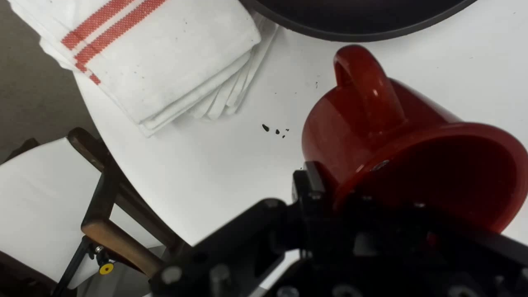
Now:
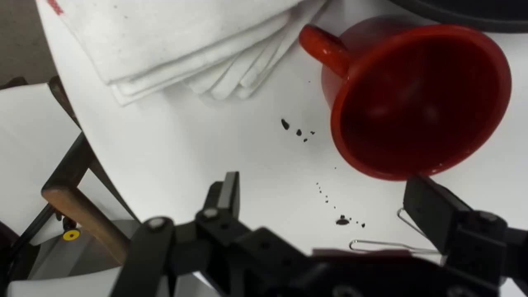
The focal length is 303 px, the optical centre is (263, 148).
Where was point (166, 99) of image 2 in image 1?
[175, 126]
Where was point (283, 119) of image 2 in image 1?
[263, 124]
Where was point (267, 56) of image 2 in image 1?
[241, 82]
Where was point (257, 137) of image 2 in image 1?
[247, 141]
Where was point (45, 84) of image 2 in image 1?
[64, 138]
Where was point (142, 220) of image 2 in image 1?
[172, 226]
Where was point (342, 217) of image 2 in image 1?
hidden
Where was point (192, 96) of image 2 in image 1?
[194, 121]
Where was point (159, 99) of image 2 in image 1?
[171, 127]
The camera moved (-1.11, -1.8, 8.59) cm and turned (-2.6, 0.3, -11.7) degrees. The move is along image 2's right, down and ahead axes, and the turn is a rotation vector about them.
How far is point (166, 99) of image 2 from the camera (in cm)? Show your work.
Same point in image 1: (175, 126)
Lens distortion: small
Without the rotation = (175, 126) rotated by (2.6, -0.3, 11.7) degrees = (181, 94)
Shift in x = 181 - 166 = 15 px
Pixels from centre = 181 - 263 = -82 px
Depth = (focal length × move right - pixels from centre × move ahead) / shift = (303 × (-1.11) - (-82) × 8.59) / 15 = (-336.33 - (-704.38)) / 15 = 368.05 / 15 = 24.5 cm
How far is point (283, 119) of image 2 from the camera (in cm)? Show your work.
Same point in image 1: (263, 124)
Lens distortion: small
Without the rotation = (263, 124) rotated by (2.6, -0.3, 11.7) degrees = (268, 111)
Shift in x = 268 - 283 = -15 px
Pixels from centre = 268 - 263 = 5 px
Depth = (focal length × move right - pixels from centre × move ahead) / shift = (303 × (-1.11) - 5 × 8.59) / (-15) = (-336.33 - 42.95) / (-15) = -379.28 / (-15) = 25.3 cm
